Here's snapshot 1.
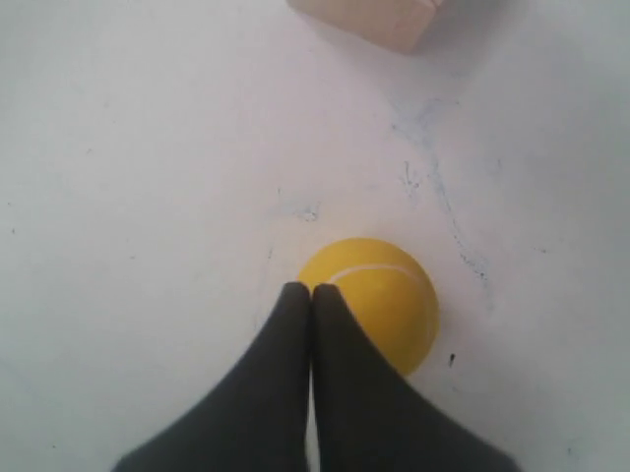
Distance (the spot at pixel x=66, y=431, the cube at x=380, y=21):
23.0 cm.
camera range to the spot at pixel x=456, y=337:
22.6 cm.
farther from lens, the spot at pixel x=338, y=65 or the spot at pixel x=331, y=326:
The spot at pixel x=338, y=65.
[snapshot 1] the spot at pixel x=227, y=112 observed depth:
22.9 cm.
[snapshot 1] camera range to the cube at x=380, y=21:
20.2 cm.
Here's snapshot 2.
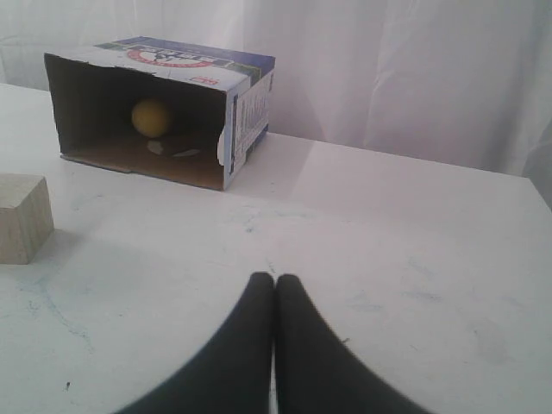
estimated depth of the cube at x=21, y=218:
37.8 cm.
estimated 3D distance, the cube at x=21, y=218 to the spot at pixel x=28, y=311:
8.2 cm.
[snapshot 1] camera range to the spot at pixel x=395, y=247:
22.5 cm.
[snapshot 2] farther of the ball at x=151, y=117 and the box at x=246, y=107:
The ball.
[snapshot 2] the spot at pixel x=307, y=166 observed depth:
65.5 cm.
